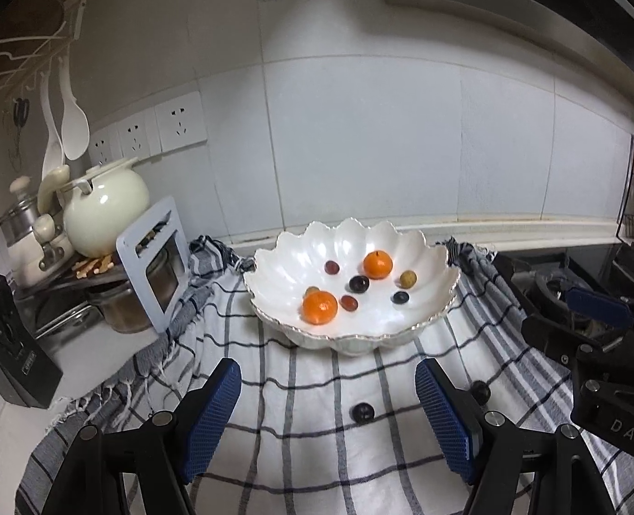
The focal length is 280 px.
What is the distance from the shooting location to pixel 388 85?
0.40 metres

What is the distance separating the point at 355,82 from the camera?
394 mm

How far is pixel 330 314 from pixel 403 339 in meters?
0.11

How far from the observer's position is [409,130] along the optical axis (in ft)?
1.43

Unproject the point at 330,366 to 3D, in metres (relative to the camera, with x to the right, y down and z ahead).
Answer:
(0.015, 0.124, 0.307)

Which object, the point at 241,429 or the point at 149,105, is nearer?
the point at 241,429

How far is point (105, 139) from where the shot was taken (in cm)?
38.7

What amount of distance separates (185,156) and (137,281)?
0.782 ft

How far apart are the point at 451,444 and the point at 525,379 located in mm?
259

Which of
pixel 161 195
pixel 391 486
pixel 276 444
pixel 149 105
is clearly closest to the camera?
pixel 391 486

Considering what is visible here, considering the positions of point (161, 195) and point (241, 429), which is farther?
point (161, 195)

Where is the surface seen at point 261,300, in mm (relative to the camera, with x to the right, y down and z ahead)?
(-70, 53, 348)

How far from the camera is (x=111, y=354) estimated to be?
34.7cm

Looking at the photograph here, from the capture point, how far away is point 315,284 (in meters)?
0.44

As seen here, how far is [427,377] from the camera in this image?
0.10 metres

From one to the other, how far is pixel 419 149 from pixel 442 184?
3.25 inches

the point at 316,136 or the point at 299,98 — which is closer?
the point at 299,98

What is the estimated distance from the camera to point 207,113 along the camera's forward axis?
40.3 centimetres

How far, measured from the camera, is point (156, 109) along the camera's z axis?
38.0cm

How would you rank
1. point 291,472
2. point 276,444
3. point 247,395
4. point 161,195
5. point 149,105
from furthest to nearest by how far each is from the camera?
point 161,195, point 149,105, point 247,395, point 276,444, point 291,472

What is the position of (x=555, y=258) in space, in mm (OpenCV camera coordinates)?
(419, -11, 370)

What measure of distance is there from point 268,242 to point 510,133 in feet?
1.72

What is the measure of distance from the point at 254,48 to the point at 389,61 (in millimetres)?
216
